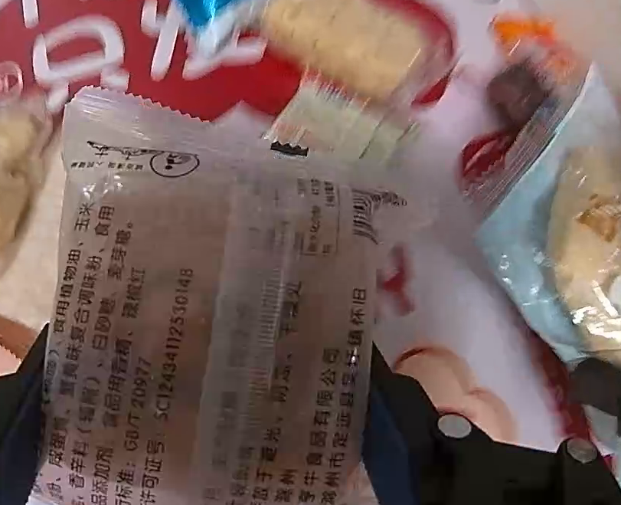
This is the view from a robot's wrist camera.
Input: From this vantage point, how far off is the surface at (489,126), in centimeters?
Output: about 25.6 centimeters
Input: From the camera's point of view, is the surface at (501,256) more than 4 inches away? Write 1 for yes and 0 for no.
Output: 1
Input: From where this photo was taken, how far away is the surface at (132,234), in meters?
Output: about 0.090 meters
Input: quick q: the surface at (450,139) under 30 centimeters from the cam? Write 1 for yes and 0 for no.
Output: 1
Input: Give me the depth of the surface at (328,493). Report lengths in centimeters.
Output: about 9.0 centimeters
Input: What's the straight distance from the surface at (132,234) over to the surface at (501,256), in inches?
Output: about 4.5 inches
